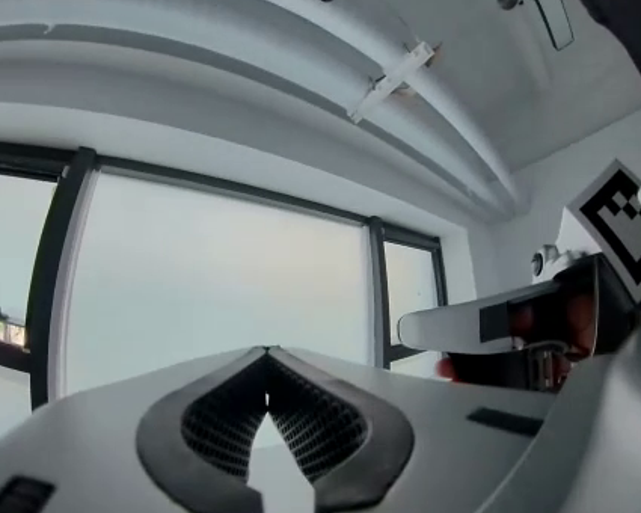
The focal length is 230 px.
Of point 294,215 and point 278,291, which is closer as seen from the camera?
point 278,291

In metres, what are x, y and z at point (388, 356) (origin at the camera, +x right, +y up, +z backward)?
(0.427, -0.609, -1.373)

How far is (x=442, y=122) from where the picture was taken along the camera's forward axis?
1109 mm

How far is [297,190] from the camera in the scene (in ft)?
3.666

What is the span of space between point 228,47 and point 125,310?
1034 millimetres

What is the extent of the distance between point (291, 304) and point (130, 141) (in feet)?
3.371

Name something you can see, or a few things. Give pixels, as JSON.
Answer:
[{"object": "big window", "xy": [205, 287]}]

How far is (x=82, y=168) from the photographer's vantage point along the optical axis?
546 mm

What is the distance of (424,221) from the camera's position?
5.308 feet

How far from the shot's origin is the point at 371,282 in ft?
4.799

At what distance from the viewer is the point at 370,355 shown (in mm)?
1399

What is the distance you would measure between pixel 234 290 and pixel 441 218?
4.720 ft

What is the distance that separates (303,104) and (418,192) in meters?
0.939

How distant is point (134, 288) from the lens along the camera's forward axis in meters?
0.710

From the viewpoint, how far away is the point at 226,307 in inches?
36.88

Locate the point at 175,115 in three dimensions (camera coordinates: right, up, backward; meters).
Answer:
(-0.481, 0.492, -0.590)

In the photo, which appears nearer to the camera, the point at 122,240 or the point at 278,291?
the point at 122,240

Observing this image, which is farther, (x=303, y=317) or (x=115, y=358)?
(x=303, y=317)
